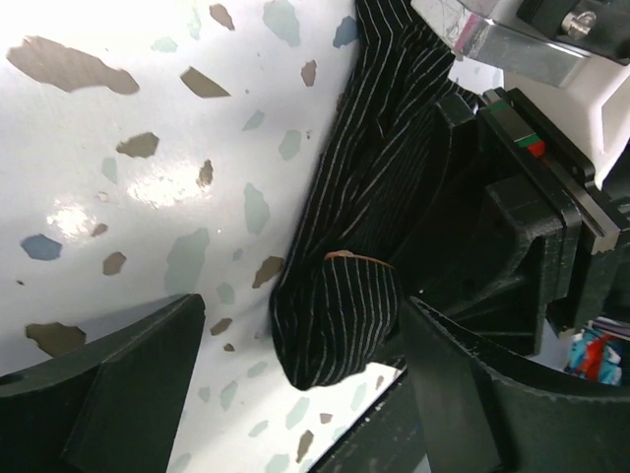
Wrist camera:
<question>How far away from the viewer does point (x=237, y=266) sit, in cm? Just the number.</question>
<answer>16.2</answer>
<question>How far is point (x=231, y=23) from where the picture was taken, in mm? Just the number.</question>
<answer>135</answer>
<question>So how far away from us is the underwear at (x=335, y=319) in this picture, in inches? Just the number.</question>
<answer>6.3</answer>
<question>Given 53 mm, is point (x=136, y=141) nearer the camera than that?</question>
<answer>no</answer>
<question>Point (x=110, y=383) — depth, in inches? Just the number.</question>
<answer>3.2</answer>
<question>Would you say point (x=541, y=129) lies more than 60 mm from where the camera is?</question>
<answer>yes</answer>
